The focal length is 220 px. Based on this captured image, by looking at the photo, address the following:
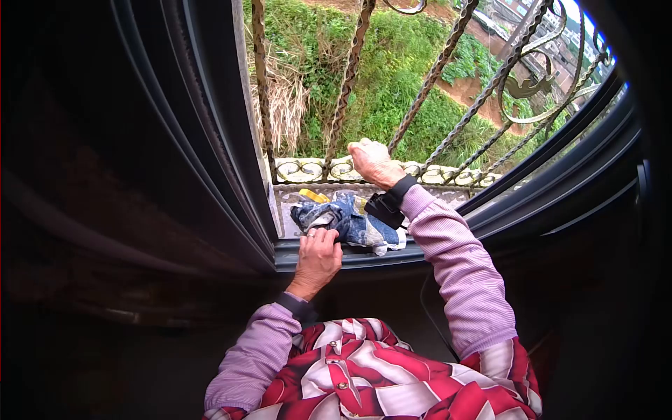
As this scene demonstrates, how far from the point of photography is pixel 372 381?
18.3 centimetres

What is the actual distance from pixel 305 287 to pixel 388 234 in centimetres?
23.2

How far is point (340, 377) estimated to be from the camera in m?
0.205

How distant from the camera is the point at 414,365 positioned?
0.200 metres

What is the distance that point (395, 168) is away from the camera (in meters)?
0.339

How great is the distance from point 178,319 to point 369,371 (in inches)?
24.09

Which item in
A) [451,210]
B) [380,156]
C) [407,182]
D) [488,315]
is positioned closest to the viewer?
[488,315]

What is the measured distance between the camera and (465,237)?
25.6 cm

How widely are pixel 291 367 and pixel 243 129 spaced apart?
28.8 cm

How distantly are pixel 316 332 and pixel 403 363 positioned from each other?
0.224 m

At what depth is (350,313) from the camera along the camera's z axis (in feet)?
3.776

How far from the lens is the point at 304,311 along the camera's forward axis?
350 millimetres

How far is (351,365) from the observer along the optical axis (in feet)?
0.741

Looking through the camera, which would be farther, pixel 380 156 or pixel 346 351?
pixel 380 156

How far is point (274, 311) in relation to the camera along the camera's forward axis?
12.86 inches

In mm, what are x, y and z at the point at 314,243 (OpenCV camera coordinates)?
(-18, 49, 386)

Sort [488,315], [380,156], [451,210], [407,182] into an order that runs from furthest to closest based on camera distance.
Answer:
[380,156] > [407,182] > [451,210] > [488,315]

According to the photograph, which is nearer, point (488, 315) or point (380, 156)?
point (488, 315)

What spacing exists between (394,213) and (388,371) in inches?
9.60

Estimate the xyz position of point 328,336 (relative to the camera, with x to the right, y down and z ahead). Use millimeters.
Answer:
(9, 232, 365)

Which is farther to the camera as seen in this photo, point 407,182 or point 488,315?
point 407,182

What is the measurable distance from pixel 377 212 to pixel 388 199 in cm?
3.3

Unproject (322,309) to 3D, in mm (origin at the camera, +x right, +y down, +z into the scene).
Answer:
(-9, 577, 1232)
